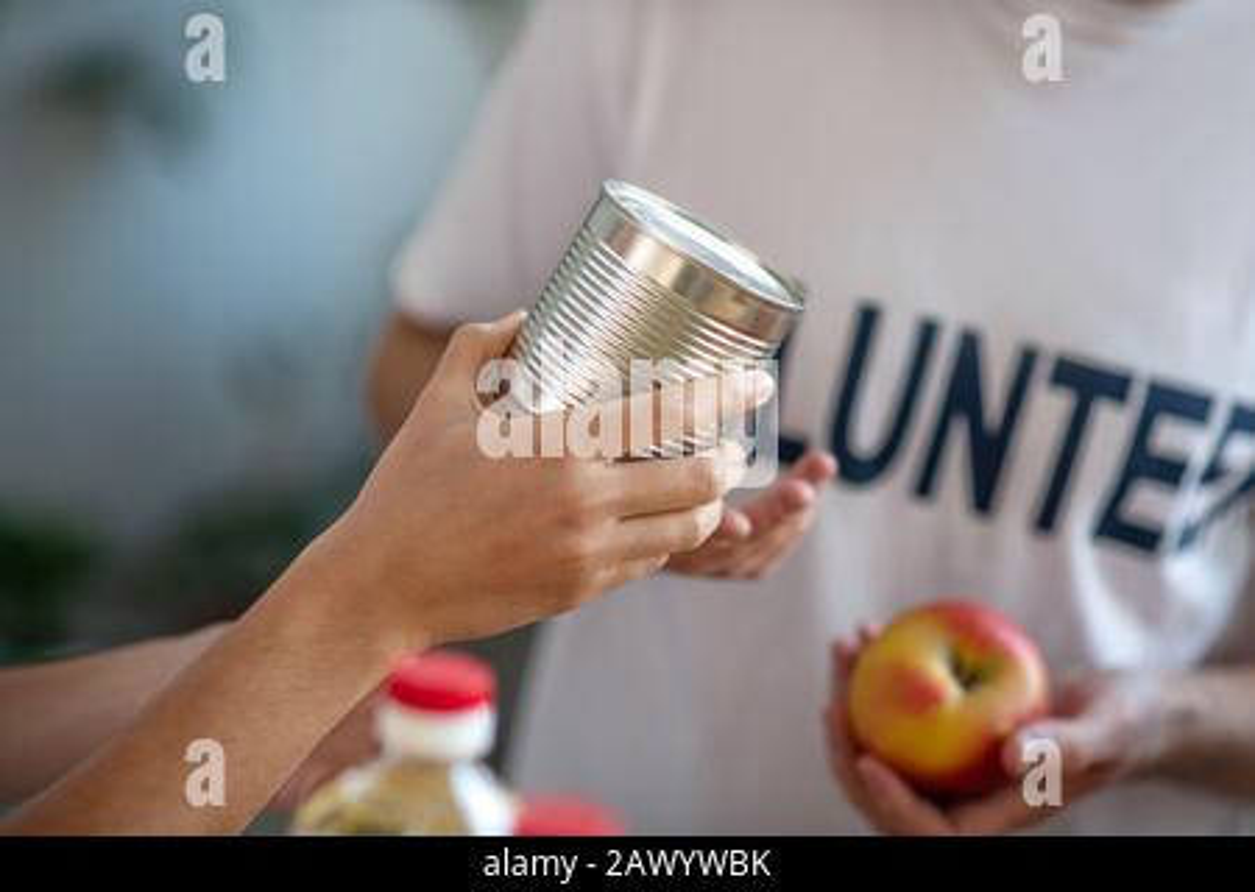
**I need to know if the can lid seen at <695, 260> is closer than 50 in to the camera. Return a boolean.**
True

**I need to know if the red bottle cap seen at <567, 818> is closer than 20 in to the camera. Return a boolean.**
False

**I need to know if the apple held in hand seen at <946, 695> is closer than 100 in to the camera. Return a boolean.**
True

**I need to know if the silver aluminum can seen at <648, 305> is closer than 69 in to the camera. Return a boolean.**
True

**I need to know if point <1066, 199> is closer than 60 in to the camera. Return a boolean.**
True

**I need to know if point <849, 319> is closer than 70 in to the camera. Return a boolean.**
True

